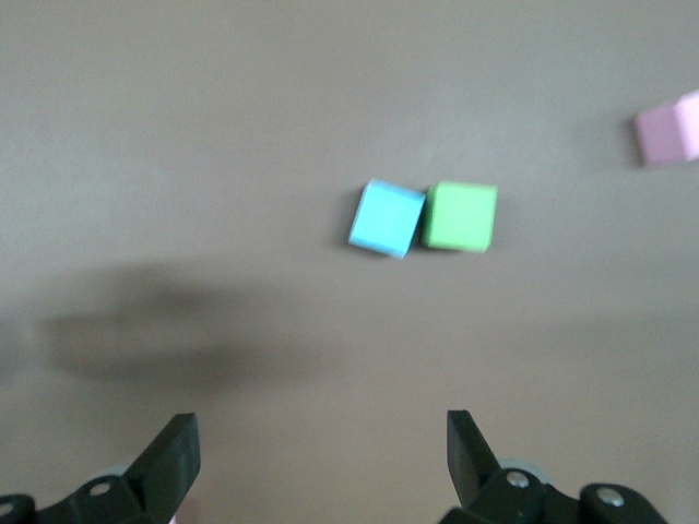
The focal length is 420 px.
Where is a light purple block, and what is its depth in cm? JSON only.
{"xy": [666, 128], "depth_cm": 44.0}
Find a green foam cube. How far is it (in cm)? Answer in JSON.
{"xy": [460, 215], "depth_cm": 42.2}
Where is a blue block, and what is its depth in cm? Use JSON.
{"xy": [389, 210], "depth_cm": 42.2}
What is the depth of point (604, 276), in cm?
49.9
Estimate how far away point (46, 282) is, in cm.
47.6
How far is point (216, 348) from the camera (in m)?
0.49
